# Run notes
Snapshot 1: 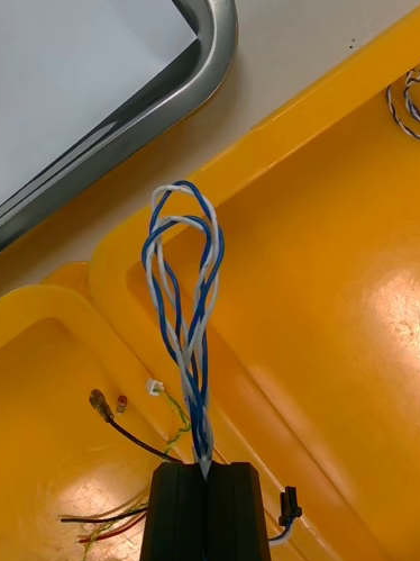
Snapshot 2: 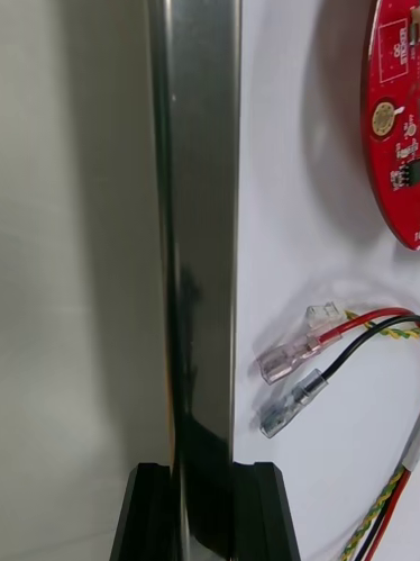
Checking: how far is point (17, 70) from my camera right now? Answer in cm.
~7.6 cm
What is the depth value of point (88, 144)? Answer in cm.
~8.6 cm
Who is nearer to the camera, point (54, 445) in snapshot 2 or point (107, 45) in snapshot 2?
point (107, 45) in snapshot 2
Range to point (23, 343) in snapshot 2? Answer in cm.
~9.9 cm
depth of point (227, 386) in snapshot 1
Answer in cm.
~22.3 cm
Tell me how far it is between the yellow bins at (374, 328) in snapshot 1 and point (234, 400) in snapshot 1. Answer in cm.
~9.6 cm
